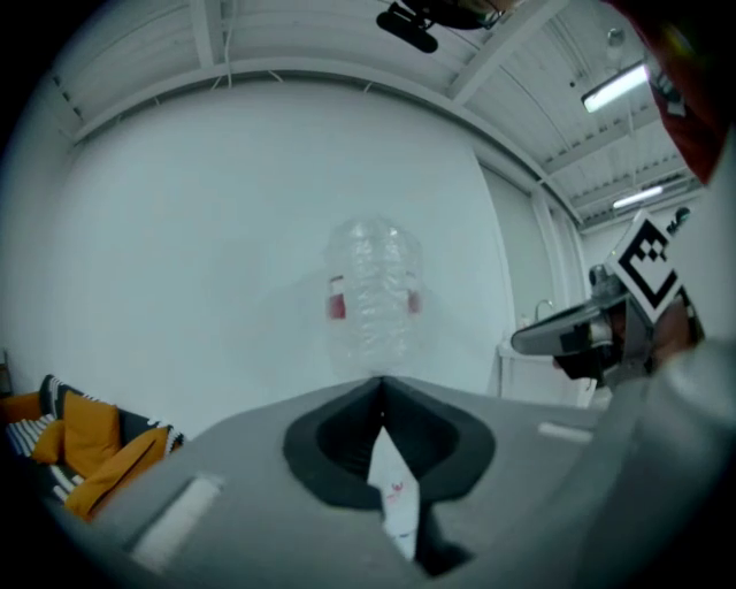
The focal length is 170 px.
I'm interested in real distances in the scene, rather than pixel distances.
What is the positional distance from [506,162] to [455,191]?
4.829ft

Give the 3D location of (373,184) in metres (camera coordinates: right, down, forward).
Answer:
(-0.009, -0.577, 0.847)

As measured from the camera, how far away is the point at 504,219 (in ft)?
4.745

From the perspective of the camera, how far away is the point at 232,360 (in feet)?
1.652

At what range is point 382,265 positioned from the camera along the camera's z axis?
0.446 meters

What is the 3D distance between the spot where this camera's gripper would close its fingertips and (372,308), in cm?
30.3

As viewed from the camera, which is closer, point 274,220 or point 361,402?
point 361,402

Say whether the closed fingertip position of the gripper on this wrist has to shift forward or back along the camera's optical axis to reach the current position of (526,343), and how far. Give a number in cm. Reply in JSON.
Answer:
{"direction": "forward", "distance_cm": 3.2}

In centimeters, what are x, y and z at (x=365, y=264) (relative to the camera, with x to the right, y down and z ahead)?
(-2.4, -6.9, 42.6)

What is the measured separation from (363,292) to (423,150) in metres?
1.313

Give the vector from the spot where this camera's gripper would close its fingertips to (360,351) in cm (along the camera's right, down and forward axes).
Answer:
(-4.2, 9.0, 29.1)

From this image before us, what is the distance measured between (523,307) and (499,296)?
0.548 metres

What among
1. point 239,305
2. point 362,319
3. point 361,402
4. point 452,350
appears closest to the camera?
point 361,402

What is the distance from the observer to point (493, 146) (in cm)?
145.4

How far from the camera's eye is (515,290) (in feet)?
4.258

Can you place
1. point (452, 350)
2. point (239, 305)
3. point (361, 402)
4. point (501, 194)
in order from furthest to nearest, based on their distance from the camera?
1. point (501, 194)
2. point (452, 350)
3. point (239, 305)
4. point (361, 402)

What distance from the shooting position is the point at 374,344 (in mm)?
408

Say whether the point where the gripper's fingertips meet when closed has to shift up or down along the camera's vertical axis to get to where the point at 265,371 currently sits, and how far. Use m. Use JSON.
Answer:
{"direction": "down", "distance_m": 0.236}

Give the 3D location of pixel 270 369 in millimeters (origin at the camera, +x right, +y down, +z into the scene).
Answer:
(-380, 286, 546)

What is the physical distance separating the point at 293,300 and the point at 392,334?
40.9 centimetres

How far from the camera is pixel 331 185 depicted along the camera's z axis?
29.92 inches

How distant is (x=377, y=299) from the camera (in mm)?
421

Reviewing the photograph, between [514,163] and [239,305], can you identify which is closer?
[239,305]

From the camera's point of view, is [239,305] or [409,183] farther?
[409,183]

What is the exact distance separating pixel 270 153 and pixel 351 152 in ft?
1.447

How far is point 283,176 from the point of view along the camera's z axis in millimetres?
681

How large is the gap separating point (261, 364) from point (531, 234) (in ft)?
9.442
